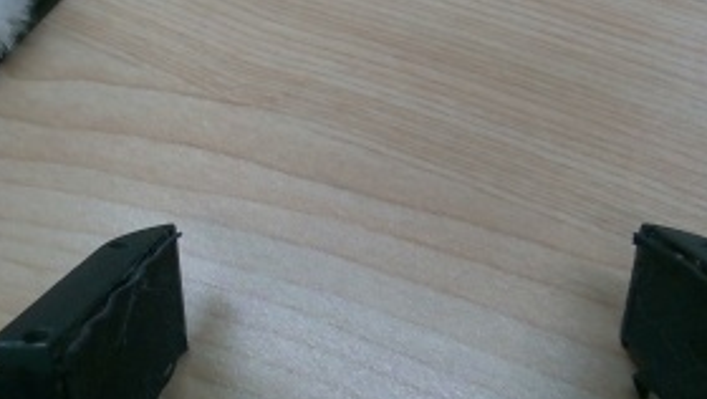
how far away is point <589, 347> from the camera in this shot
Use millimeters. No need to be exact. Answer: 97 mm.
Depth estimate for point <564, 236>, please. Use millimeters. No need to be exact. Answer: 108 mm.
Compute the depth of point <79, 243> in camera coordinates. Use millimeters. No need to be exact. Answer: 111 mm.
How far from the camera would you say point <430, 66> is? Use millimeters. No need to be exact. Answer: 130 mm.
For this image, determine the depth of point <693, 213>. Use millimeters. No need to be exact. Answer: 110 mm.
